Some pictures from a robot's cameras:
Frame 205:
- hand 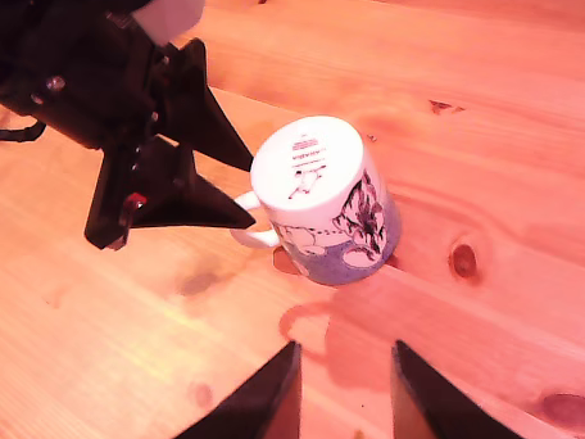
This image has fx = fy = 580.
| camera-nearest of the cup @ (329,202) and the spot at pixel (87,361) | the cup @ (329,202) |
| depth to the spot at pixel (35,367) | 44 cm |
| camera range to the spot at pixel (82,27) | 27 cm |
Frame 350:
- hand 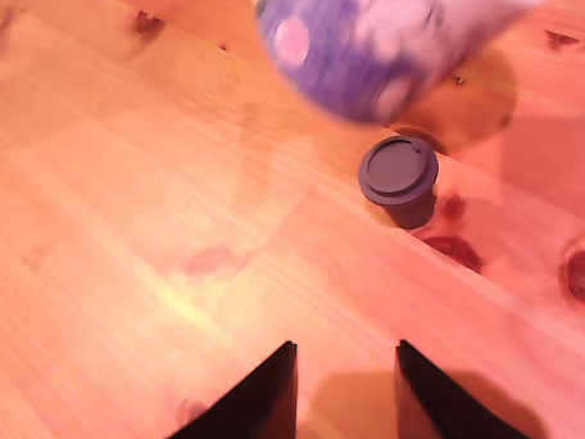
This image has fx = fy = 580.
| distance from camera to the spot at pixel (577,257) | 25 cm |
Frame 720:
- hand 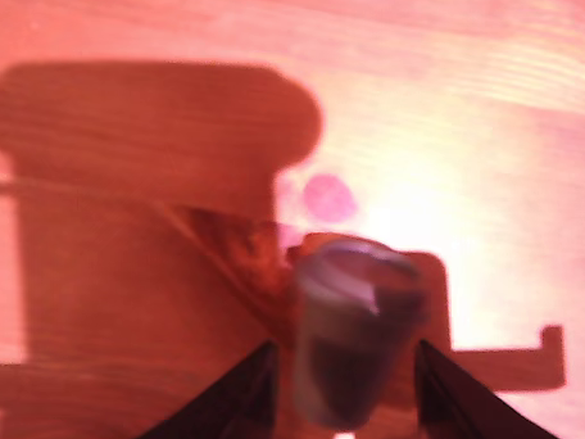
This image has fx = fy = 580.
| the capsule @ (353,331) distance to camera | 14 cm |
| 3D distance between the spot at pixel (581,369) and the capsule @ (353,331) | 8 cm |
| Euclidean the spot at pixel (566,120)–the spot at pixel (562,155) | 1 cm |
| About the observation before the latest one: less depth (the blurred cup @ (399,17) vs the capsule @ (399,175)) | the blurred cup |
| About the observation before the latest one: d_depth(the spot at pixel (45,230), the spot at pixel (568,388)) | 16 cm |
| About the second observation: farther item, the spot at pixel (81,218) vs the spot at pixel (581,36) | the spot at pixel (81,218) |
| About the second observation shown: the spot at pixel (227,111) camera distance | 38 cm |
